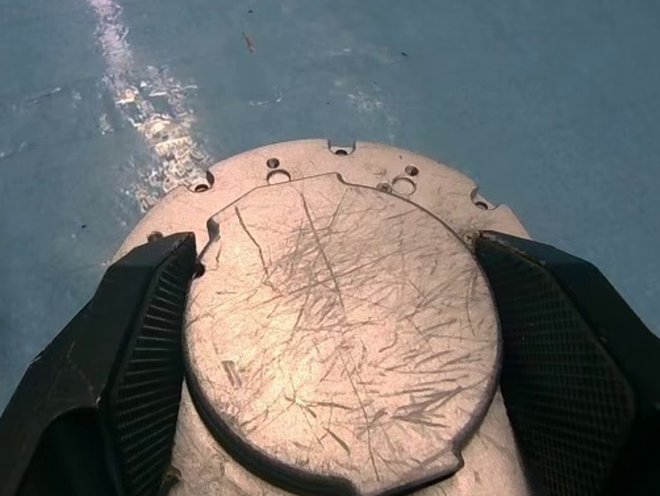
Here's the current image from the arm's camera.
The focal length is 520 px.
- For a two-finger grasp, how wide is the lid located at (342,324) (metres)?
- 0.052 metres
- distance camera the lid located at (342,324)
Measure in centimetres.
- 8.8 centimetres
